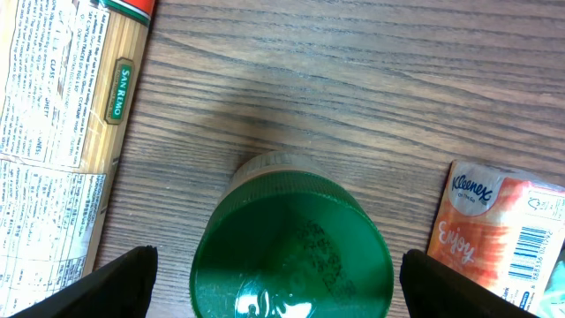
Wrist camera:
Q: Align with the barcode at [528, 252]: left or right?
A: right
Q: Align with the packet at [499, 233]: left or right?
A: right
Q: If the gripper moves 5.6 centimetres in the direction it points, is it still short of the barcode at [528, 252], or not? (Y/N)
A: N
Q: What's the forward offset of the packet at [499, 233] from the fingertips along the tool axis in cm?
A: 3.2 centimetres
